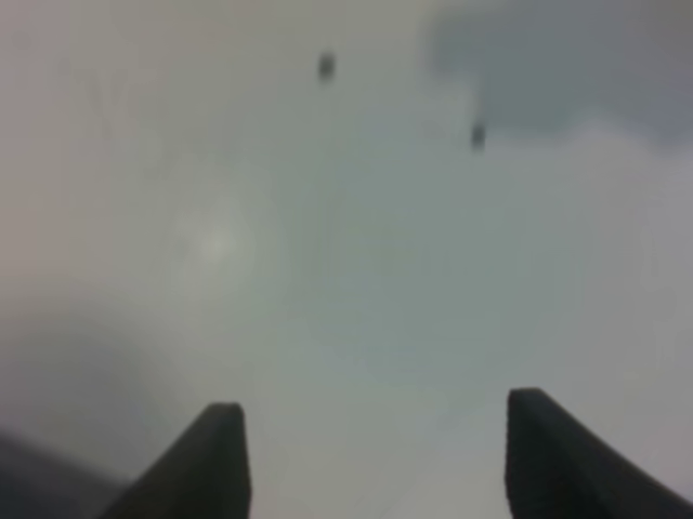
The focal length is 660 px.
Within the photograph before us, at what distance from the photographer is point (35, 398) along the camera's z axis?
1.087 ft

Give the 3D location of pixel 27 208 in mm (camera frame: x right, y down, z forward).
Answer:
(-143, -23, 297)

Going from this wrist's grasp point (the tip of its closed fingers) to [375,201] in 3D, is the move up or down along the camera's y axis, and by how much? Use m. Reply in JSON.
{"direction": "up", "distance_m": 0.055}

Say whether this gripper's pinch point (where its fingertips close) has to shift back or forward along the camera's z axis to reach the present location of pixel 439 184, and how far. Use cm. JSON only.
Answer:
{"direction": "forward", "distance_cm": 15.6}

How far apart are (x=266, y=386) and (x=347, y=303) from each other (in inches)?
2.32

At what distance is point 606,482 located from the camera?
84 mm

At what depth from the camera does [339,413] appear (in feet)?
1.03

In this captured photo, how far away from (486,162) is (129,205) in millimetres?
155

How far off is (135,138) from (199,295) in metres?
0.07

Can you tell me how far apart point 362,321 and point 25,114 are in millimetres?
169

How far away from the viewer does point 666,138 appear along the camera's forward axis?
0.26m

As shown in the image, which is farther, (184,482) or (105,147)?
(105,147)

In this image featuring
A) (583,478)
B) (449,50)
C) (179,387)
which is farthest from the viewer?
(179,387)

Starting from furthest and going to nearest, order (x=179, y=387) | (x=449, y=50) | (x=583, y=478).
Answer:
(x=179, y=387), (x=449, y=50), (x=583, y=478)

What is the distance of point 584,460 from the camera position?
9.0 cm

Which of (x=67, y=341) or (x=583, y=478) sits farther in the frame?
(x=67, y=341)

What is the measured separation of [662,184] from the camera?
26.9 cm

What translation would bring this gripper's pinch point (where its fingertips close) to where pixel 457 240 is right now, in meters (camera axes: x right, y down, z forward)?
(0.044, -0.038, 0.163)

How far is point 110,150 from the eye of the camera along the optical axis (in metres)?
0.28

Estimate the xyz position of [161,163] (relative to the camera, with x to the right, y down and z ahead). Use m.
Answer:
(-0.080, -0.041, 0.283)

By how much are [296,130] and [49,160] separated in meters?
0.11

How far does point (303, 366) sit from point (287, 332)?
0.74 inches

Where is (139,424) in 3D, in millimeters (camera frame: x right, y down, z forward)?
(-104, 81, 328)

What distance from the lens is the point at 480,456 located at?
1.034 feet

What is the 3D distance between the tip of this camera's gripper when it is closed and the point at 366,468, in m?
0.22

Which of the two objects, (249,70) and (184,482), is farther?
(249,70)

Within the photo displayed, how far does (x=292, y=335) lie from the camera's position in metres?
0.30
